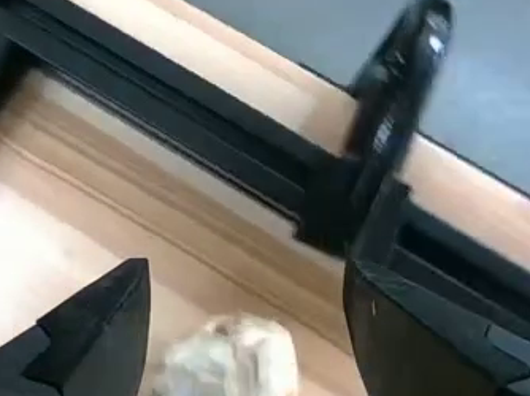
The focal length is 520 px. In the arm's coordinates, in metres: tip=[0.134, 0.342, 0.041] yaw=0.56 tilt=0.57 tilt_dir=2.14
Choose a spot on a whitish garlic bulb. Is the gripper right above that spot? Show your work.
Whitish garlic bulb: pixel (251, 360)
Where the gripper would land: (241, 294)
Error right in the picture ~ 0.001 m
Error up in the picture ~ -0.019 m
Picture right, in the arm's axes = (cos(yaw), sin(yaw)) = (cos(0.56), sin(0.56)) = (0.847, 0.531)
Picture up, in the arm's axes = (-sin(yaw), cos(yaw)) = (-0.531, 0.847)
Move = error right * picture right + error up * picture up = 0.001 * (0.847, 0.531) + (-0.019) * (-0.531, 0.847) = (0.011, -0.016) m
Target = tip + move = (0.134, 0.342) + (0.011, -0.016) = (0.145, 0.326) m
Distance to move = sqrt(0.011**2 + (-0.016)**2) = 0.019 m
Lined up (within 0.02 m)? 0.019 < 0.02, so yes
